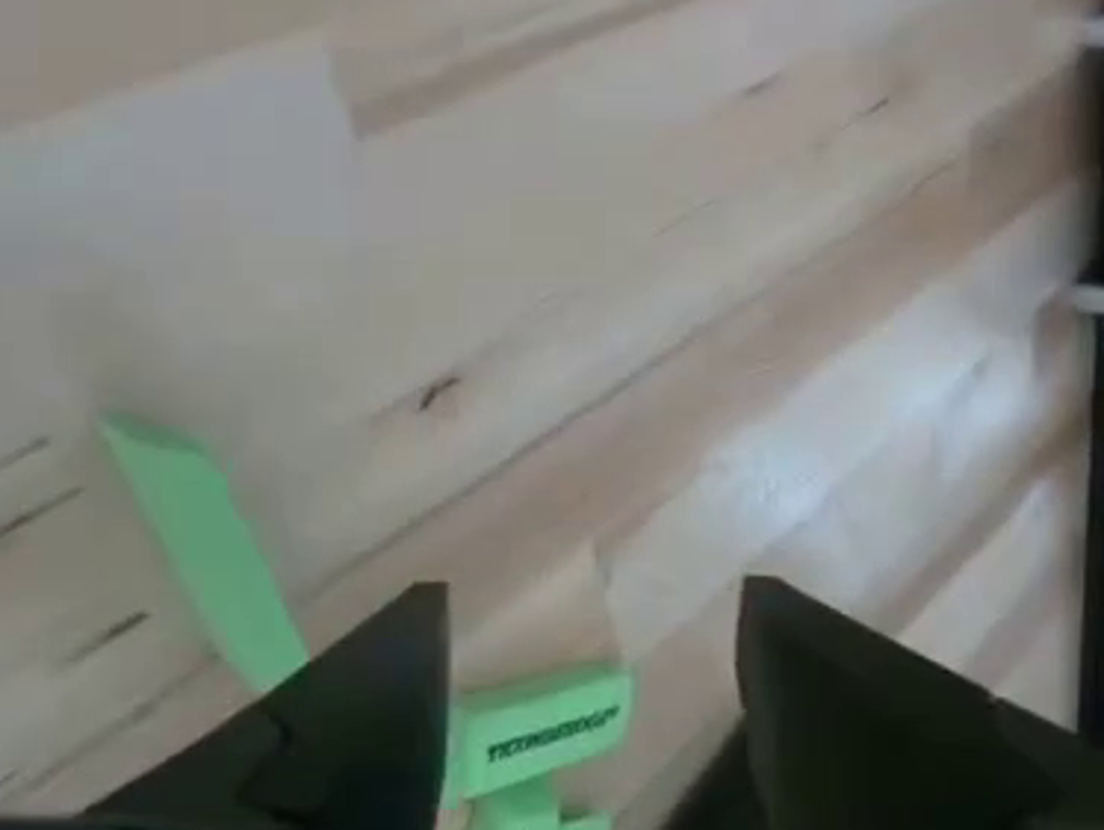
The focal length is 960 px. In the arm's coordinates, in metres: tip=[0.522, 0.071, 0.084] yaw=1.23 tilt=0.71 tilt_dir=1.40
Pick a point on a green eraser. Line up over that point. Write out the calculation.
Green eraser: pixel (178, 485)
Where the gripper would land: (253, 460)
Error right in the picture ~ -0.016 m
Error up in the picture ~ 0.000 m
Picture right, in the arm's axes = (cos(yaw), sin(yaw)) = (cos(1.23), sin(1.23)) = (0.334, 0.942)
Picture up, in the arm's axes = (-sin(yaw), cos(yaw)) = (-0.942, 0.334)
Move = error right * picture right + error up * picture up = -0.016 * (0.334, 0.942) + 0.000 * (-0.942, 0.334) = (-0.005, -0.015) m
Goal = tip + move = (0.522, 0.071) + (-0.005, -0.015) = (0.517, 0.056) m
Length of the move = sqrt((-0.005)**2 + (-0.015)**2) = 0.016 m
Lined up before the move (within 0.02 m)? 0.016 < 0.02, so yes
